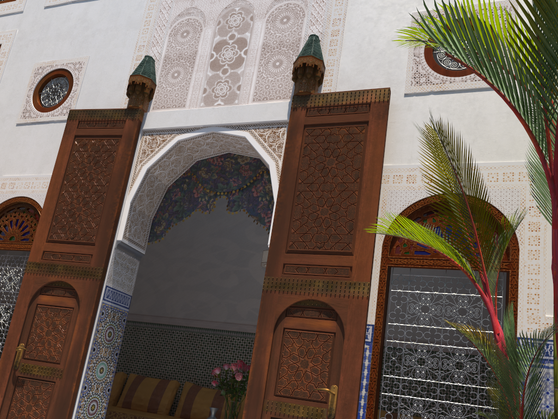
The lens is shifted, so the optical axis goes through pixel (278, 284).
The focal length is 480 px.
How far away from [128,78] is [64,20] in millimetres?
1017

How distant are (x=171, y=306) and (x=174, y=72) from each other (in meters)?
2.85

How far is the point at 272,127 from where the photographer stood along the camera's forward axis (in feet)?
9.59

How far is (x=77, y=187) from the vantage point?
10.5 ft

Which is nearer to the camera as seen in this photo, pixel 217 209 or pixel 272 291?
pixel 272 291

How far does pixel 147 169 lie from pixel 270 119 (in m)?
0.88

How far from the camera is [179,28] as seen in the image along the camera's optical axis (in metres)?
3.41

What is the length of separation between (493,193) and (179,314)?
153 inches

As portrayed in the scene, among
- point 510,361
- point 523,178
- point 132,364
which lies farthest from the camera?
point 132,364

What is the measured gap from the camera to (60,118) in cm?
356

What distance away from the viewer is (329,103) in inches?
109

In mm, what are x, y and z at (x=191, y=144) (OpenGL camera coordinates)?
(-583, 937, -3183)

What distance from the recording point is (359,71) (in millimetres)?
2840

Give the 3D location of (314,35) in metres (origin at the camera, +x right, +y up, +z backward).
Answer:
(0.22, 1.53, -2.94)

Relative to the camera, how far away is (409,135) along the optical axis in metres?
2.63

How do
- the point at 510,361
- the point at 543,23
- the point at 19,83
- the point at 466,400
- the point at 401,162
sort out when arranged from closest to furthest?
1. the point at 543,23
2. the point at 510,361
3. the point at 401,162
4. the point at 19,83
5. the point at 466,400

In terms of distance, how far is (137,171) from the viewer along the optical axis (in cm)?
317

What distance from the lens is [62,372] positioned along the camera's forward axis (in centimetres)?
286

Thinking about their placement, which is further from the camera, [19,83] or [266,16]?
[19,83]

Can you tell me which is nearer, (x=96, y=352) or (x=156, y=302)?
(x=96, y=352)

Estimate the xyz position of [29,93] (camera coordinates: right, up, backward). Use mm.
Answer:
(-1956, 1500, -3745)

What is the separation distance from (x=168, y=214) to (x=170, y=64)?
3.43 ft

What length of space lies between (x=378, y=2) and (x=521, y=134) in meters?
1.25
